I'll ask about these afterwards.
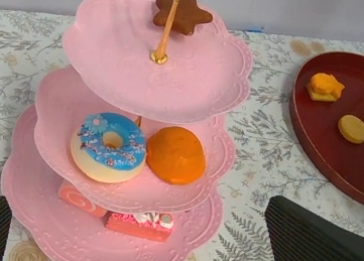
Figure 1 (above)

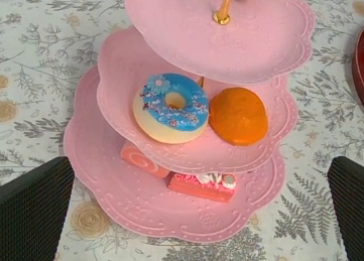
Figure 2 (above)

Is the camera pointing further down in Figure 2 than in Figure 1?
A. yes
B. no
A. yes

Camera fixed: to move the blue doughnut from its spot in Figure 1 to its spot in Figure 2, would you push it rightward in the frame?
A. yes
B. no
A. yes

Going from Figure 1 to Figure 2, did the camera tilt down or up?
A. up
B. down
B. down

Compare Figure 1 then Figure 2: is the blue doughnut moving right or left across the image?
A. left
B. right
B. right

